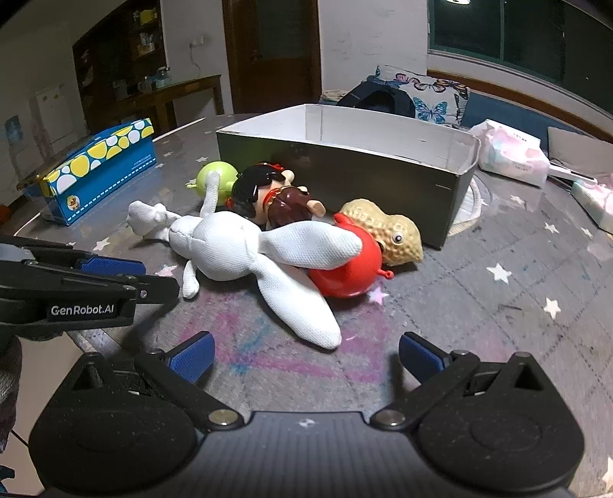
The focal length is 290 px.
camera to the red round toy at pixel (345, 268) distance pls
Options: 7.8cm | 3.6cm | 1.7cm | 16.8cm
16.8cm
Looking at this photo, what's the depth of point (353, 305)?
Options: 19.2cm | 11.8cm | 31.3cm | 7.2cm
19.2cm
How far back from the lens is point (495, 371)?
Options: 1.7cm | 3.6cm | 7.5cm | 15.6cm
7.5cm
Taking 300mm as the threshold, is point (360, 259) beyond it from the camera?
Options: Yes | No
No
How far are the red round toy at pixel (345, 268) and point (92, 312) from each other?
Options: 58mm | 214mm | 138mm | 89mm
138mm
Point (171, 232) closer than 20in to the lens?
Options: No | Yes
Yes
